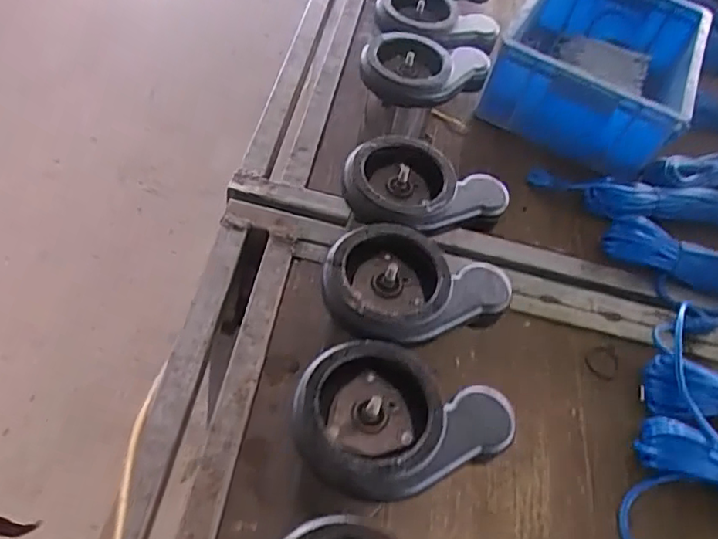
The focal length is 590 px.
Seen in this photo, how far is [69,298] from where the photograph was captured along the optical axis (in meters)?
1.62

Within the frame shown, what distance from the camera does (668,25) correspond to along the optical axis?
120.5cm

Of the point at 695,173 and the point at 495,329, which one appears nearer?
the point at 495,329

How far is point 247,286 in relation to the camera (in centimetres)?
84.7

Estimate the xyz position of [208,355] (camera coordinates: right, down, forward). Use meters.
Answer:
(-0.240, 0.137, 0.945)

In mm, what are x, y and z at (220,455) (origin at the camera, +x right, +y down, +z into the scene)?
(-138, 185, 589)

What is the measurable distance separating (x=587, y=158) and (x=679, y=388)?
48.2 centimetres

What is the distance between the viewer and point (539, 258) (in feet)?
2.80

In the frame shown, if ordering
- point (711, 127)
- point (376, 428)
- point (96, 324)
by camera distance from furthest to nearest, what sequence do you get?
point (96, 324) > point (711, 127) > point (376, 428)

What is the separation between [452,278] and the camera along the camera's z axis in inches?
21.57

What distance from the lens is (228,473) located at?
1.904 ft

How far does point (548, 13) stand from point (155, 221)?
3.835ft

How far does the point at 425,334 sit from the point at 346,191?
178mm

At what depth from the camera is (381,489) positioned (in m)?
0.42

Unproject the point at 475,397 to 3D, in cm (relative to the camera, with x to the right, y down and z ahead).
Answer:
(9.4, 10.3, 47.7)

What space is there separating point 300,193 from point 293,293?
0.17m

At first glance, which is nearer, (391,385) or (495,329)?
(391,385)

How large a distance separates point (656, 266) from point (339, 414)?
1.988 feet

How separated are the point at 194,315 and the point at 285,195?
0.750 ft

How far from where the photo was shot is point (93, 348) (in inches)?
61.67

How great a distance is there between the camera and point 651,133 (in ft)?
3.13

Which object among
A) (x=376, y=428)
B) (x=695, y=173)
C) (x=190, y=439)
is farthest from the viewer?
(x=190, y=439)

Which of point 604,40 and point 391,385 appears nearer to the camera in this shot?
point 391,385
